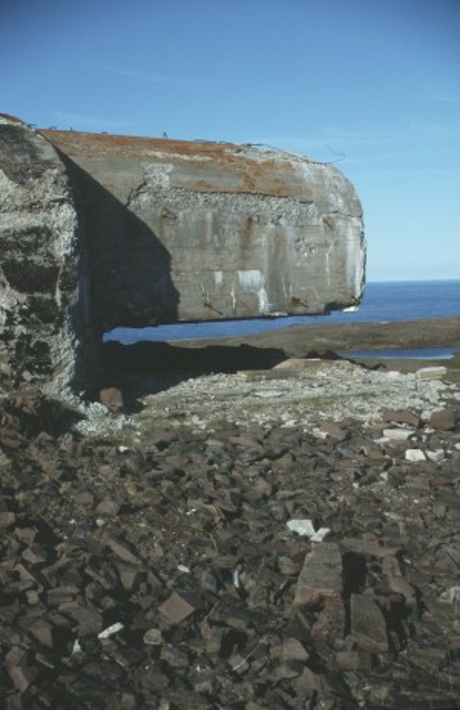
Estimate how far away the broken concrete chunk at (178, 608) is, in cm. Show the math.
Edges: (185, 598), (164, 620)
Actual size ≈ 15.8 cm
Apparent size = √((185 - 164)² + (620 - 598)²) = 30 px
Focal length ≈ 640 px
Distance = focal length · actual size / apparent size = 640 · 15.8 / 30 = 337.1 cm
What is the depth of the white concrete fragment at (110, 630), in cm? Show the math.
Edges: (97, 638), (122, 624)
Actual size ≈ 14.1 cm
Apparent size = √((122 - 97)² + (638 - 624)²) = 29 px
Distance = focal length · actual size / apparent size = 640 · 14.1 / 29 = 311.2 cm
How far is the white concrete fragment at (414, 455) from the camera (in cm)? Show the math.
Edges: (404, 456), (426, 457)
Actual size ≈ 18.7 cm
Apparent size = √((426 - 404)² + (457 - 456)²) = 22 px
Distance = focal length · actual size / apparent size = 640 · 18.7 / 22 = 544.0 cm
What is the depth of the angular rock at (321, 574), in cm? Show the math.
Edges: (317, 543), (317, 602)
Actual size ≈ 32.3 cm
Apparent size = 602 - 543 = 59 px
Distance = focal length · actual size / apparent size = 640 · 32.3 / 59 = 350.4 cm
